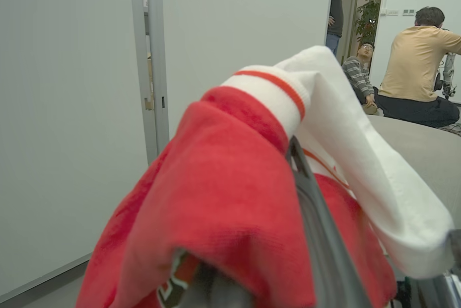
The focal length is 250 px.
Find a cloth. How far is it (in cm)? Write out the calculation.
Position in the image: (422, 43)
Endpoints: (418, 101), (439, 29)
Apparent span = √((439 - 418)² + (101 - 29)²) = 75 px
Real span ≈ 51.4 cm
Distance = focal length × real span / apparent span = 250 × 51.4 / 75 = 171.3 cm
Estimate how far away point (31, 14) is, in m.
0.480
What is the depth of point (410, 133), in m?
1.002
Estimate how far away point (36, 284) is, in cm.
59.3
